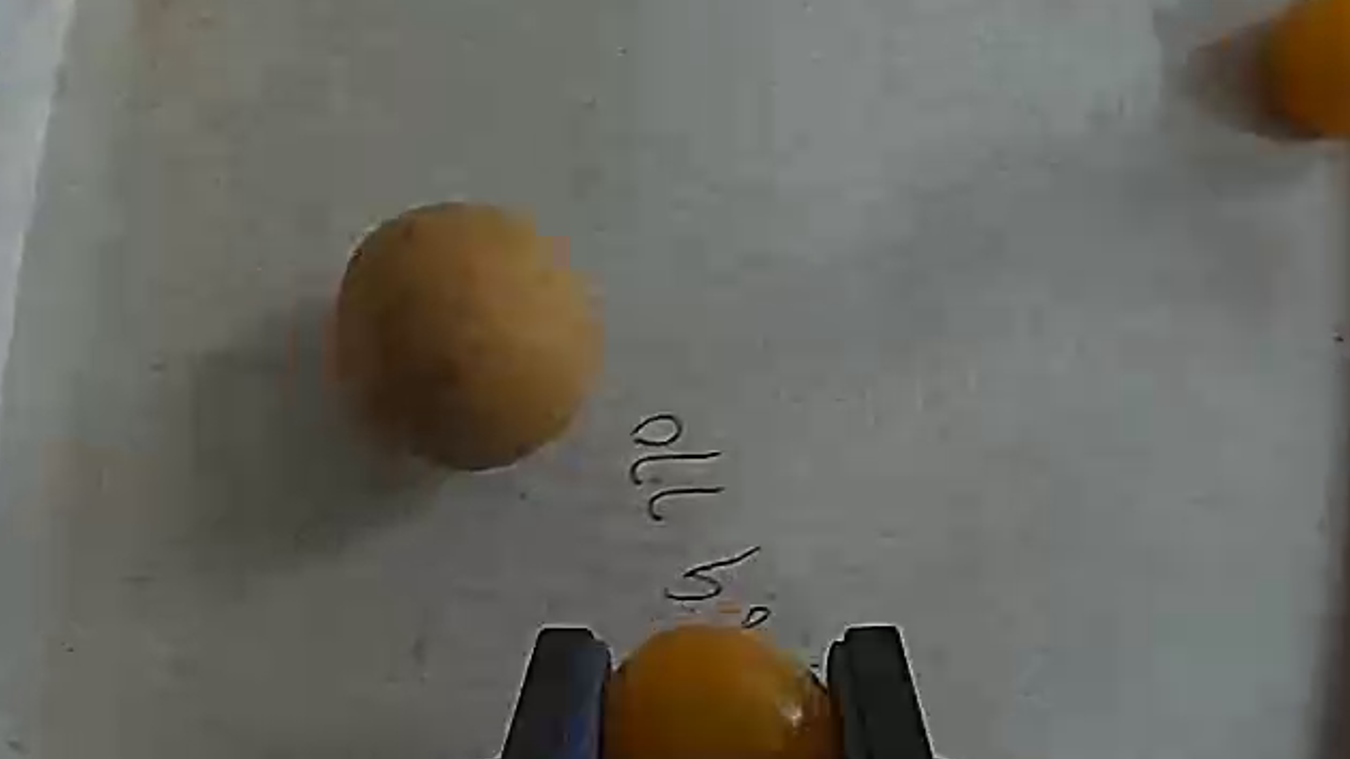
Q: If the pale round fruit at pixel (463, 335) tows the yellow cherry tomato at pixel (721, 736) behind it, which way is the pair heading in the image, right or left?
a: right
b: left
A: b
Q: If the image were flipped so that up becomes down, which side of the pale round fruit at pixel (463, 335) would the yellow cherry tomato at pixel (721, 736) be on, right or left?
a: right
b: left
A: a
